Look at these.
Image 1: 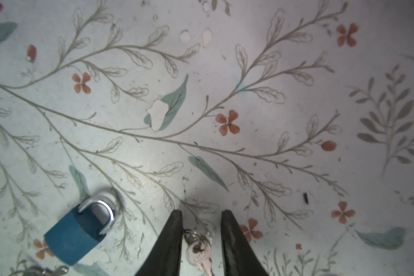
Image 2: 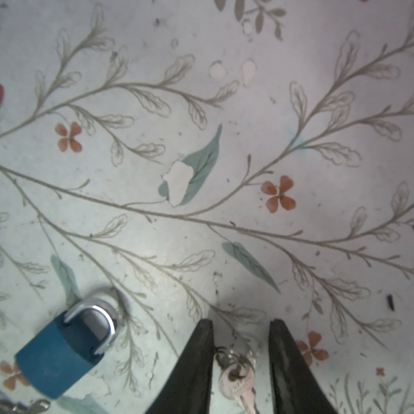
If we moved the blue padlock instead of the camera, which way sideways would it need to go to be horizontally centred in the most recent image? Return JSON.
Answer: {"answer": "right"}
